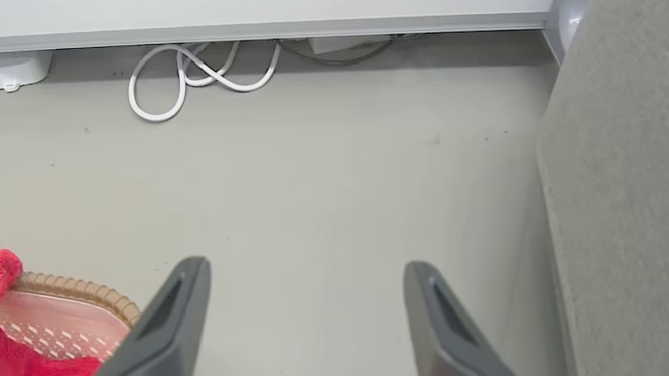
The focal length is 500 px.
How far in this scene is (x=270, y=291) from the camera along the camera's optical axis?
440mm

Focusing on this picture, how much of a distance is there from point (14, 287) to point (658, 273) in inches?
12.61

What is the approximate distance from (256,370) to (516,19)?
1.573 ft

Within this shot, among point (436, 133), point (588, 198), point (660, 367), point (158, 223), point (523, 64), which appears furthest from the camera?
point (523, 64)

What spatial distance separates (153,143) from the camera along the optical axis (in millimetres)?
588

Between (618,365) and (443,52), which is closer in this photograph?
(618,365)

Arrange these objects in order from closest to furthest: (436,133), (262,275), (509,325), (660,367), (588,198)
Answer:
(660,367)
(588,198)
(509,325)
(262,275)
(436,133)

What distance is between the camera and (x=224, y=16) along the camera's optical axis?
0.597 meters

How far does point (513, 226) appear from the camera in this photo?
1.580 feet

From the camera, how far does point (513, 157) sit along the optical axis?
1.789 feet

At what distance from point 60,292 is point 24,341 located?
2.47 inches

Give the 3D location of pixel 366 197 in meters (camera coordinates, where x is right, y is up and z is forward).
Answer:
(0.032, -0.010, 0.516)

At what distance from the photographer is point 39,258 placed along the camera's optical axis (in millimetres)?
477

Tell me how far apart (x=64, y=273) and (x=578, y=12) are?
1.971 ft

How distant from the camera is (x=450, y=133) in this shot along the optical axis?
57.7 centimetres

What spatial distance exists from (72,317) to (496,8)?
530 millimetres

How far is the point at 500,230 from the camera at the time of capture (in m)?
0.479

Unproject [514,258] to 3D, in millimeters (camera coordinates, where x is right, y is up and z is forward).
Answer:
(164, -66, 457)

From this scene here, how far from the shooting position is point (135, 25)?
607 mm

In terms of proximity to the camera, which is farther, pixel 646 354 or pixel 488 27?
pixel 488 27

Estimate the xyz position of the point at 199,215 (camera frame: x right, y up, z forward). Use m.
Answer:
(-0.141, -0.029, 0.509)

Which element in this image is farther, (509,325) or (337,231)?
(337,231)

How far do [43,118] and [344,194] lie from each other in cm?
41.3
